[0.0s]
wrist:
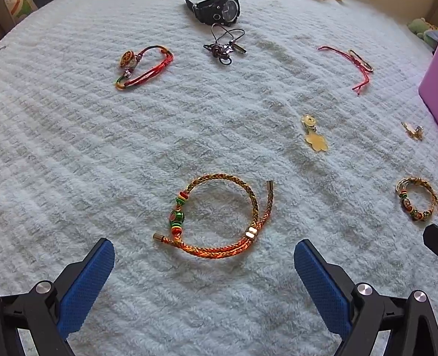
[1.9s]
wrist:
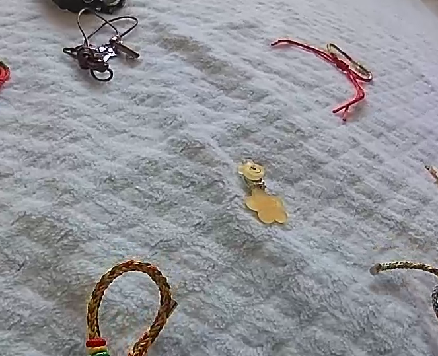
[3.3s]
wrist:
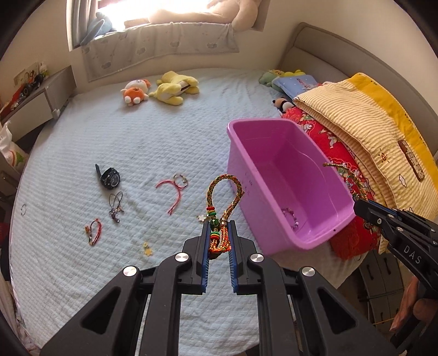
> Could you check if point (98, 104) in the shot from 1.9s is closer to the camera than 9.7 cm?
No.
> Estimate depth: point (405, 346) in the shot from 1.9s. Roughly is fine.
Approx. 16 cm.
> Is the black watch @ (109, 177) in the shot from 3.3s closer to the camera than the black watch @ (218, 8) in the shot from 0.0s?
No.
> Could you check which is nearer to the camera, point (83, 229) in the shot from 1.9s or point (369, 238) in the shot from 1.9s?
Point (83, 229) in the shot from 1.9s.
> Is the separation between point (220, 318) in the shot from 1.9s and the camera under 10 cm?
No.
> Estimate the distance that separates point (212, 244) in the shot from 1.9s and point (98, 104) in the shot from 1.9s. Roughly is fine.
Approx. 11 cm.
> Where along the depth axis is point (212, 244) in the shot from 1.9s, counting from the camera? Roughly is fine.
Approx. 17 cm.
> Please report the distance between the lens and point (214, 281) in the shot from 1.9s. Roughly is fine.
Approx. 15 cm.
